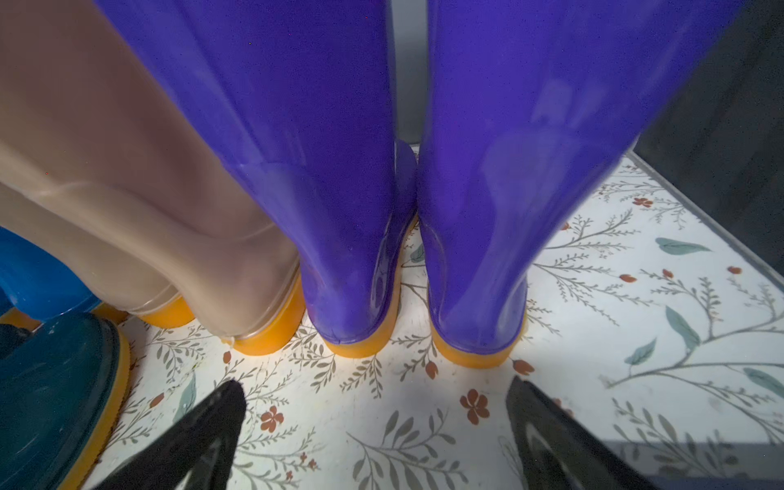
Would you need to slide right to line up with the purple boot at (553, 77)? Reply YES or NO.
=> YES
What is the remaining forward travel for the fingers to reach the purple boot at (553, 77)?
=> about 0.8 centimetres
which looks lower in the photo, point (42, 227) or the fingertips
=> the fingertips
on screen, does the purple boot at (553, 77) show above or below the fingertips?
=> above
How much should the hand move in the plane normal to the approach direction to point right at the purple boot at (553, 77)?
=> 3.8 centimetres to the right, 9.1 centimetres up
